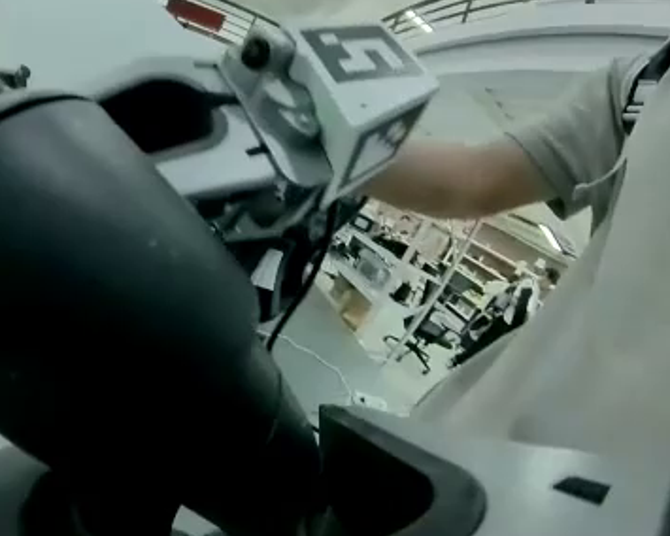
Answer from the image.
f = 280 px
the spot at <350, 391> range from camera (m): 1.75
measured distance the spot at <416, 304> to the spot at <357, 304> (m): 0.57
depth reading for the spot at <301, 376> (m): 1.63
the spot at <357, 304> depth beyond the spot at <353, 382> (m): 1.11
range to the spot at <416, 304> (m): 2.86
measured distance the spot at <287, 346> to the spot at <301, 376> (m): 0.27
the spot at <350, 391> / the spot at <353, 382> distance (m): 0.13
the spot at <287, 346> distance to camera (m): 1.84
